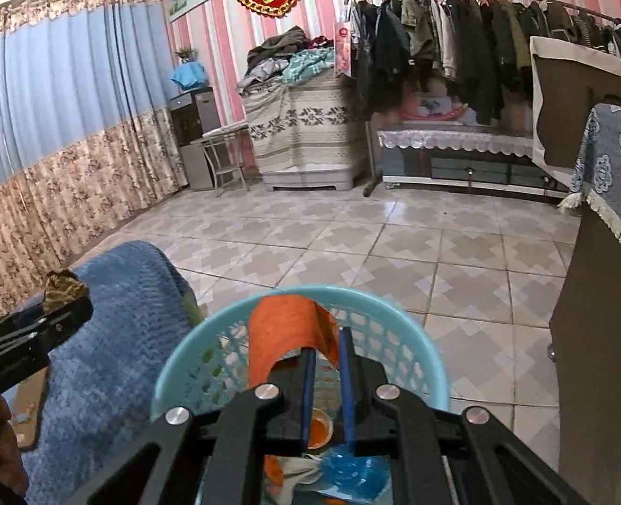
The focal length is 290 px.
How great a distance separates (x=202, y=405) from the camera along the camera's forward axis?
0.854ft

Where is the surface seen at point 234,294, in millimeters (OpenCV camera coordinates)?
(-321, 173, 1193)

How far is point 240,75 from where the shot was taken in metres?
2.294

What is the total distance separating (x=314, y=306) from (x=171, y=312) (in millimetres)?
354

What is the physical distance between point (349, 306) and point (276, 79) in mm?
1874

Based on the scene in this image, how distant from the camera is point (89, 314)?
0.552 ft

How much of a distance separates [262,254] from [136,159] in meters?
1.990

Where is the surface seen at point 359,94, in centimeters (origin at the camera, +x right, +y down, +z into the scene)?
(27.0, -91.6, 149.7)

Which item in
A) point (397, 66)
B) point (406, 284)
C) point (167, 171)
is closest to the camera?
point (406, 284)

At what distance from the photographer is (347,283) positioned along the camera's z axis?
1125 millimetres

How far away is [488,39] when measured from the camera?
1.023 m

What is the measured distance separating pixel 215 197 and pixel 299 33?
1.541 metres

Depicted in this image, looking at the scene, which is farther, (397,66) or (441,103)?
(441,103)

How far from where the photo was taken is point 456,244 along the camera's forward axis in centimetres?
120.9

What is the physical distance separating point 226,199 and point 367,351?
2262 mm

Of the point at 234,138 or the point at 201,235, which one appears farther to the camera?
the point at 234,138

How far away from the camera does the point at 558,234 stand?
43.32 inches

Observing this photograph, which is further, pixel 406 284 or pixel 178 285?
pixel 406 284

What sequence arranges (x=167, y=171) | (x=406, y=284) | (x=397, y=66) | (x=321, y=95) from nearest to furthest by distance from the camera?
1. (x=406, y=284)
2. (x=397, y=66)
3. (x=321, y=95)
4. (x=167, y=171)

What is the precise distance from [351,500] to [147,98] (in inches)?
127.26

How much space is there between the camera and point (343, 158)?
1.877 meters

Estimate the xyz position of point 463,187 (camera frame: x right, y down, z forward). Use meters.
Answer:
(0.972, -0.424, 1.656)

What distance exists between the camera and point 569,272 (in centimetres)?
51.7
